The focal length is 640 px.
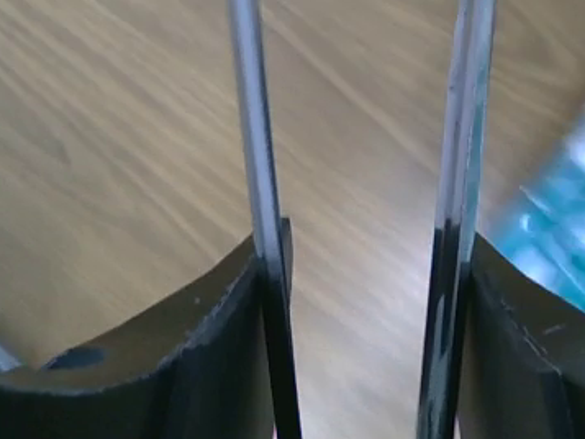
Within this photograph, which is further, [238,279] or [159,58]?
[159,58]

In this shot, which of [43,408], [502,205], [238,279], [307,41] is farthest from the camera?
[307,41]

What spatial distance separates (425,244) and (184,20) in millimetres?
139

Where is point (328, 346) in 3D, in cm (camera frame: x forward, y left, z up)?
(27.7, -1.6, -5.5)

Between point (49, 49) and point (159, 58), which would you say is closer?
point (159, 58)

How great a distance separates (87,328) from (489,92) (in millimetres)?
223

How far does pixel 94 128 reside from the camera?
1.002 ft

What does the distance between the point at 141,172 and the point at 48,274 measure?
7.9 centimetres

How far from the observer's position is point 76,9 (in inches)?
11.73

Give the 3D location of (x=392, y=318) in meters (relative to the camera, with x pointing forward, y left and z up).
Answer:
(0.263, -0.041, -0.041)

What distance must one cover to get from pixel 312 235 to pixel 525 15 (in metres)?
0.120

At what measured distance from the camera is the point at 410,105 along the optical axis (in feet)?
0.800

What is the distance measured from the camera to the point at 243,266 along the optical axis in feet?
0.366

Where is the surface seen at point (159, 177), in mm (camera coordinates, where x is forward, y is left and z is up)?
(296, 59, 19)

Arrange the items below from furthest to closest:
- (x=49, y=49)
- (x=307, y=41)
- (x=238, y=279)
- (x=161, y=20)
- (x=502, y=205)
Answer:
1. (x=49, y=49)
2. (x=161, y=20)
3. (x=307, y=41)
4. (x=502, y=205)
5. (x=238, y=279)

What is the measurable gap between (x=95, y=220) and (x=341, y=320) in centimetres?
12.8

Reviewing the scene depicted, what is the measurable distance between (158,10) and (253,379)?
219 mm

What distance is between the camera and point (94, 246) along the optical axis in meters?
0.318

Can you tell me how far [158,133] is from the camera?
29.2 centimetres

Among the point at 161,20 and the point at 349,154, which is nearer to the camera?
the point at 349,154

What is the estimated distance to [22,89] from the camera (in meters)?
0.318

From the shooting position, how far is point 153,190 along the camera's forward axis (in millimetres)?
299

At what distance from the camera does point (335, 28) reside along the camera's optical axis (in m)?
0.251
